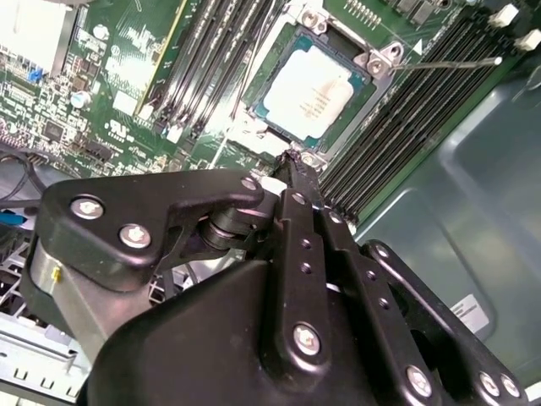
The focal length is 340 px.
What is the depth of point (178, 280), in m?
0.310
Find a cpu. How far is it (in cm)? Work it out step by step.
Pixel: (314, 92)
Endpoints: (285, 129), (332, 59)
Span in the image = √((332 − 285)² + (129 − 59)²) = 84 px
Real span ≈ 4.9 cm
Depth = focal length × real span ÷ span in the image = 340 × 4.9 ÷ 84 = 19.8 cm
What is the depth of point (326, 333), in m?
0.069
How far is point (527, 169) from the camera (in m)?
0.157
